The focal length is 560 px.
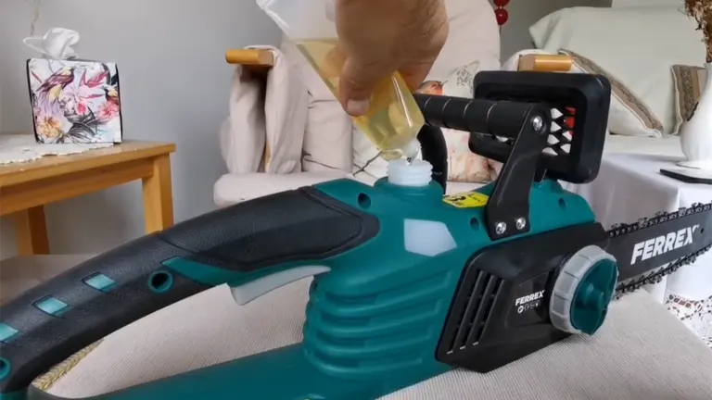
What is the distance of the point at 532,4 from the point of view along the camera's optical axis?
2.46 meters

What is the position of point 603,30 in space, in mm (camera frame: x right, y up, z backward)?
(875, 603, -1976)

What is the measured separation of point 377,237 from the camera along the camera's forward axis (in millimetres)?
436

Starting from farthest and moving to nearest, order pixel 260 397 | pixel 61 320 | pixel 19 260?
pixel 19 260 > pixel 260 397 > pixel 61 320

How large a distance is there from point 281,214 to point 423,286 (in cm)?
14

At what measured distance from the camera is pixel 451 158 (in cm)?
137

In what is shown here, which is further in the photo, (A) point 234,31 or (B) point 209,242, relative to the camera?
(A) point 234,31

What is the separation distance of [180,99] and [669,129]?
1.61m

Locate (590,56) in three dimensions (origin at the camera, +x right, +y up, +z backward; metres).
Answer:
(0.81, 0.50, -1.93)

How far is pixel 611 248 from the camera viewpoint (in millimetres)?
648

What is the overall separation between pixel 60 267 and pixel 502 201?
963 mm

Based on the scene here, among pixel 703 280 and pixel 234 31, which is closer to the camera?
pixel 703 280

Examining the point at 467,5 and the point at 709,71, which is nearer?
the point at 709,71

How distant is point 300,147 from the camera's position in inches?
55.4

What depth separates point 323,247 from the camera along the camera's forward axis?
418 millimetres

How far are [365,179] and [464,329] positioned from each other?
975mm

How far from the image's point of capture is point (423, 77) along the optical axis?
1.54 feet

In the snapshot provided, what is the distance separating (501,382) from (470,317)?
61 mm

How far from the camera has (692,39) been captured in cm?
194

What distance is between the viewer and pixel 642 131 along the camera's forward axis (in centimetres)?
174

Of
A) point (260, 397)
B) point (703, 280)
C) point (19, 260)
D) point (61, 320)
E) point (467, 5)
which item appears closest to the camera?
point (61, 320)

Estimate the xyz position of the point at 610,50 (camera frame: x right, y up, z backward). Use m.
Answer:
(0.88, 0.52, -1.94)

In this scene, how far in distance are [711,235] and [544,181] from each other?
443 millimetres
